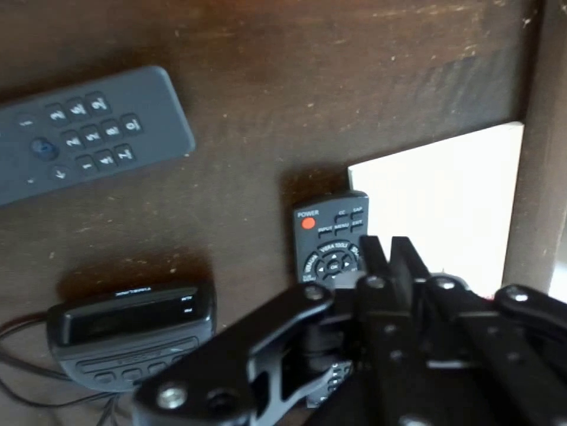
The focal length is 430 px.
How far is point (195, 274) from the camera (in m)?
0.30
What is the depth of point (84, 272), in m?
0.27
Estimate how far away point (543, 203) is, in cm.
31.5
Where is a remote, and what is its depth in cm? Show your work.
Position in the image: (93, 129)
Edges: (35, 96), (60, 187)
Span in the image = √((60 − 35)² + (187 − 96)²) = 94 px
Real span ≈ 4.5 cm
Distance from the camera = focal length × real span / span in the image = 430 × 4.5 / 94 = 20.6 cm
